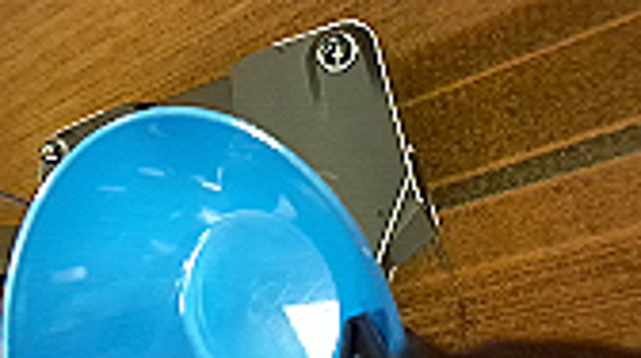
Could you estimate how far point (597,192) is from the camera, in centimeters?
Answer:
60.0
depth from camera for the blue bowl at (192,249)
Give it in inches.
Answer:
7.4
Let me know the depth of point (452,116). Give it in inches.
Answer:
26.7
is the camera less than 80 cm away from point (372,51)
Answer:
yes
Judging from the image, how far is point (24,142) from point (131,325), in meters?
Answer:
1.208
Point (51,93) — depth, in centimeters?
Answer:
104.0
